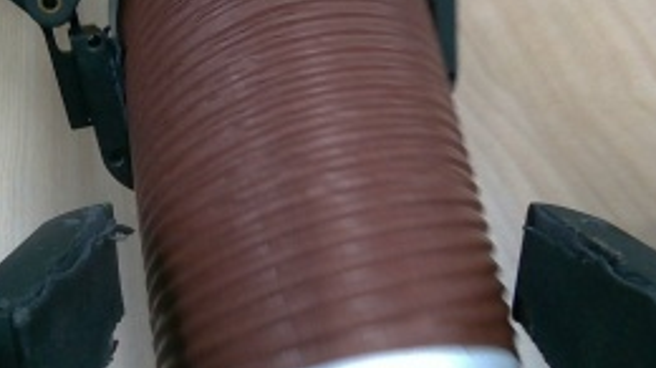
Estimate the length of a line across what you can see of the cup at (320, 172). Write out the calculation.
Physical size ≈ 5.8 cm
Opposite edges: (139, 212), (462, 142)
Apparent size = √((462 - 139)² + (212 - 142)²) = 330 px
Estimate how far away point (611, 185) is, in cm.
20.4
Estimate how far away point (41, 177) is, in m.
0.226
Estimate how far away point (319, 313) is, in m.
0.080
